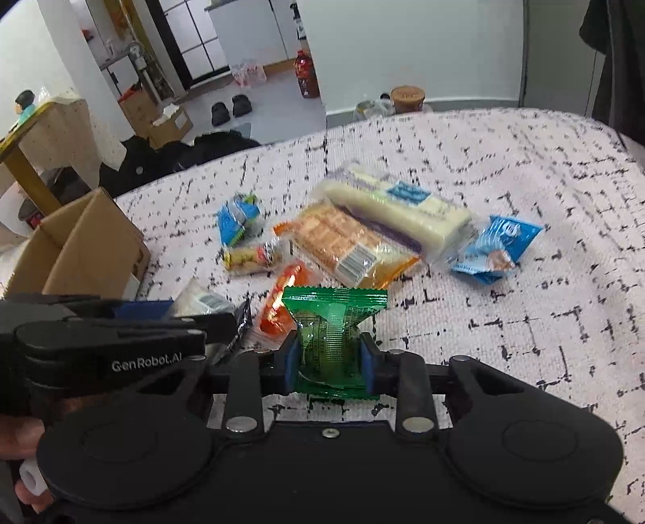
1. I'm trying to figure out if the point at x=125, y=225 or the point at x=404, y=331 is closer to the camera. Which?
The point at x=404, y=331.
2. I need to know if the point at x=91, y=331 is closer than 3.8 cm to the camera.
Nope.
3. What distance separates the point at x=445, y=297 from the camera? Measure in cm.
18.4 cm.
4. Give the 3D distance separating the point at x=112, y=181 and the point at x=91, y=331. Measure in cm.
132.2 cm.
5. Need depth of the point at x=581, y=176 from the camera. Measure in cm.
20.5 cm.
6. Given the point at x=112, y=181 and the point at x=90, y=325, return the one closer to the camera.
The point at x=90, y=325.
